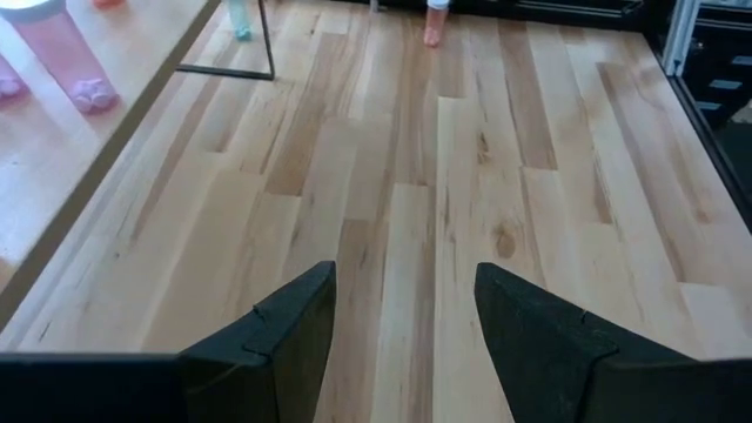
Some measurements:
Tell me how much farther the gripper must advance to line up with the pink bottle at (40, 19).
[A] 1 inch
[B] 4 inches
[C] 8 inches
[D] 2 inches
[B]
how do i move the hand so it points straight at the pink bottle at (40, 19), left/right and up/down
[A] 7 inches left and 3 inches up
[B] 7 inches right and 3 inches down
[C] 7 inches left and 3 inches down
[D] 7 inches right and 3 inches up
[A]
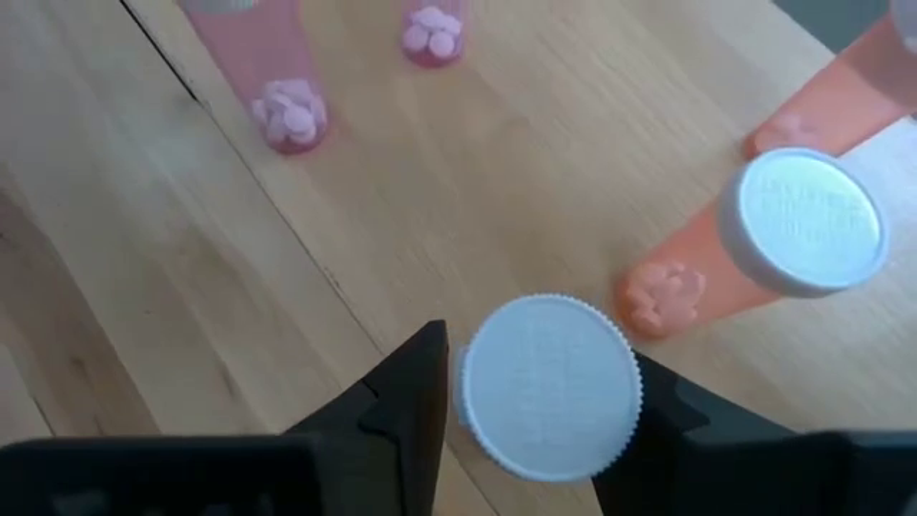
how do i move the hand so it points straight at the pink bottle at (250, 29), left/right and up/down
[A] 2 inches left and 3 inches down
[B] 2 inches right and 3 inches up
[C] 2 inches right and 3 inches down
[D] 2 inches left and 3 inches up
[D]
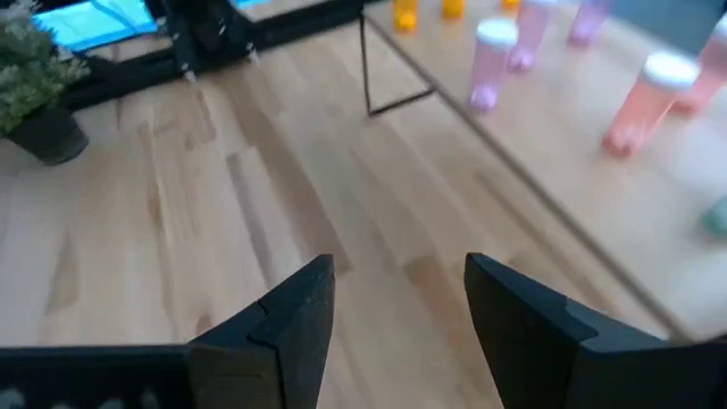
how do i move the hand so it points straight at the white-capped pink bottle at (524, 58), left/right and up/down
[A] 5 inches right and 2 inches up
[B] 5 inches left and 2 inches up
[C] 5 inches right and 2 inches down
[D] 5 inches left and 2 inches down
[A]
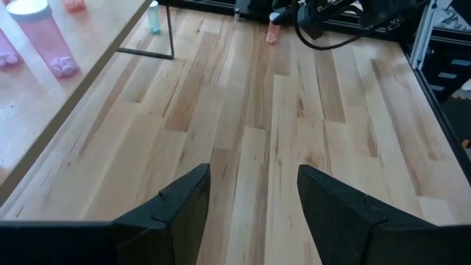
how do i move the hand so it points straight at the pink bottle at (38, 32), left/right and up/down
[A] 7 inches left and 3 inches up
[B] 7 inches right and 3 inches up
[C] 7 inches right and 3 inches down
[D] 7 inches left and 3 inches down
[A]
